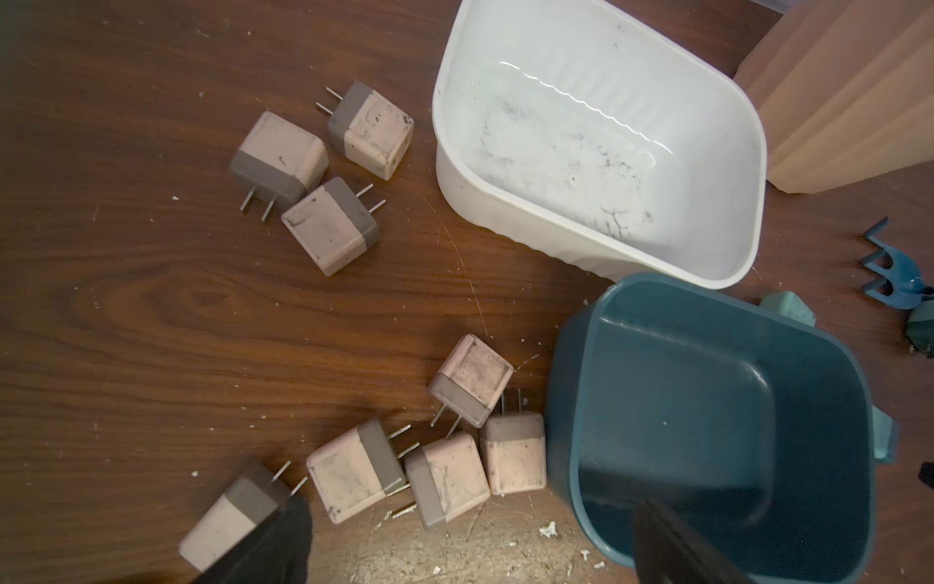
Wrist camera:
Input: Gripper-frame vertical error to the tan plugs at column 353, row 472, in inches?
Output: 2.9 down
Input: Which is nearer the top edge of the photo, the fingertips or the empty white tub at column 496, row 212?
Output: The empty white tub at column 496, row 212
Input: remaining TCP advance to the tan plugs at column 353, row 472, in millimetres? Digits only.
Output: 66
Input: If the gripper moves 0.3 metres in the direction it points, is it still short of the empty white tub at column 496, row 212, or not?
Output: No
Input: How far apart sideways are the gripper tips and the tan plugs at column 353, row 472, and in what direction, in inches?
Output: 2.6 left
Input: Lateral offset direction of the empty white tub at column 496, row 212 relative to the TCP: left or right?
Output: right
